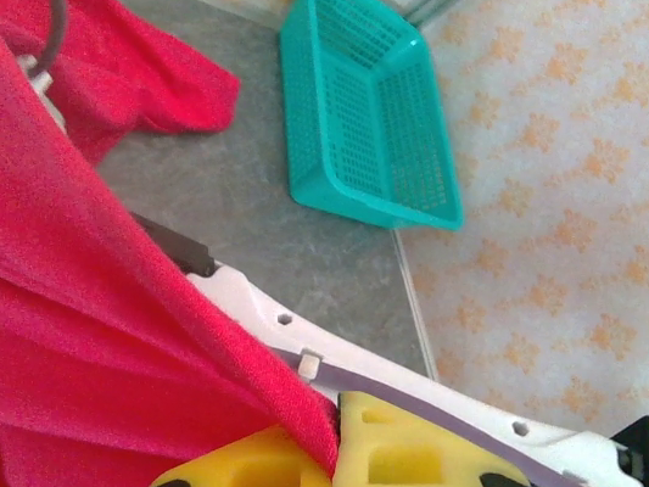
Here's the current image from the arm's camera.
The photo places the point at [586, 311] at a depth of 61 centimeters.
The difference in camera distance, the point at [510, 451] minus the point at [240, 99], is -43 centimeters.
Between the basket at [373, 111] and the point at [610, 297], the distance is 44 centimeters.
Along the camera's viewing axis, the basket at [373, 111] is 79 centimeters out.
